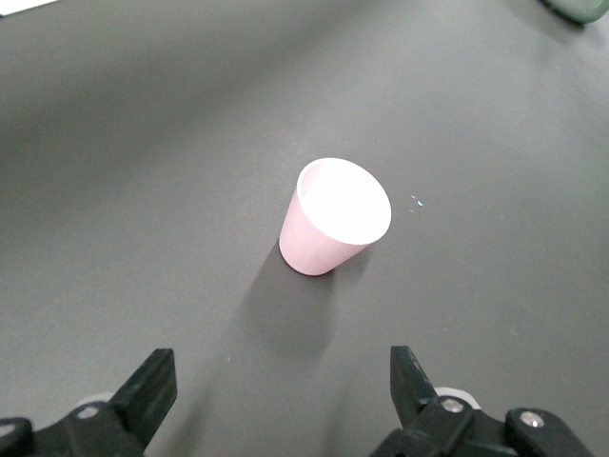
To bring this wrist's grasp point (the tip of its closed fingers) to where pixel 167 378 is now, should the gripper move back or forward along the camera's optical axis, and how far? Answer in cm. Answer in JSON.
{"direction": "back", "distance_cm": 1.8}

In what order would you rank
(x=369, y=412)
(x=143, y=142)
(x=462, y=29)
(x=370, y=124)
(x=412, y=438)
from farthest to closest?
(x=462, y=29)
(x=370, y=124)
(x=143, y=142)
(x=369, y=412)
(x=412, y=438)

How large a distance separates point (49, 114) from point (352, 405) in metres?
0.342

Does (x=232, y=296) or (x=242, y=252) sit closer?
(x=232, y=296)

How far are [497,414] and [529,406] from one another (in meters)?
0.041

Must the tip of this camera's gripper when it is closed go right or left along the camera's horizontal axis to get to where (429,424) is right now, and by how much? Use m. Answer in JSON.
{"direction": "right", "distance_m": 0.043}

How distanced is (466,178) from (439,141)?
0.063 meters

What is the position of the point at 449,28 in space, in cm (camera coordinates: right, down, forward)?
(27.4, -39.4, 70.5)

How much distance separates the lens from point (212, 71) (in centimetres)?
40.5

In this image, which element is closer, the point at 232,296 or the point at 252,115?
the point at 232,296

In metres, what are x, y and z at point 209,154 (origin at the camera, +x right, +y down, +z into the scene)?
(-0.092, -0.073, 0.347)

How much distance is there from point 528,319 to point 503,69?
1.748ft

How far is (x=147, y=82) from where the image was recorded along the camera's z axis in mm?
364

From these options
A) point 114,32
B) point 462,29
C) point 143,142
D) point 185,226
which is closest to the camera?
point 185,226

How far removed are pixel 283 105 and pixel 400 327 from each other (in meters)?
0.271

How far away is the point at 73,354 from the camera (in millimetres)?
231

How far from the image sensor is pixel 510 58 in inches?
29.10

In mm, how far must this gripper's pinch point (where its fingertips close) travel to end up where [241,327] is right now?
120

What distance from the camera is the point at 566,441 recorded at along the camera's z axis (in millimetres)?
90

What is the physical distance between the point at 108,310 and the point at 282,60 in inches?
14.10

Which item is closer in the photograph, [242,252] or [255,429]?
[255,429]

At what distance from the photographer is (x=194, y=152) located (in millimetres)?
342

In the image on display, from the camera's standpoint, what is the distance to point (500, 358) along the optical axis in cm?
35.0

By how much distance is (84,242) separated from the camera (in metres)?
0.267

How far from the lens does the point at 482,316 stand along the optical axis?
0.368 metres

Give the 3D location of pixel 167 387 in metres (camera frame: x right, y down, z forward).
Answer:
(-0.055, 0.062, 0.146)

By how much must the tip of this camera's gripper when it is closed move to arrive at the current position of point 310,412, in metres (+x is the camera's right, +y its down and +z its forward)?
(0.013, 0.067, 0.100)
